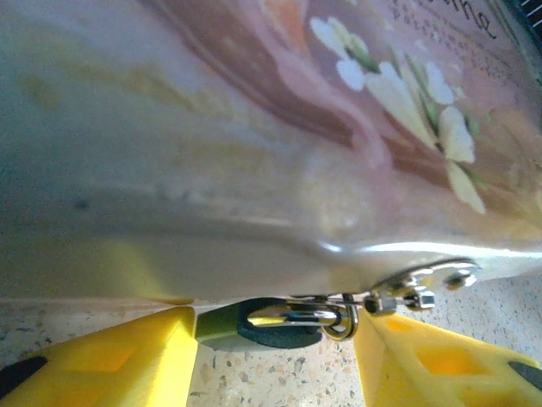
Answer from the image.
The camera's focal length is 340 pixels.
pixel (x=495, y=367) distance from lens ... 6 cm
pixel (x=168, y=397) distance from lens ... 7 cm
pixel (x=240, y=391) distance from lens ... 11 cm
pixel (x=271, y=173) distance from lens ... 4 cm
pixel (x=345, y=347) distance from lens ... 13 cm
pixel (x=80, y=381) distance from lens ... 6 cm
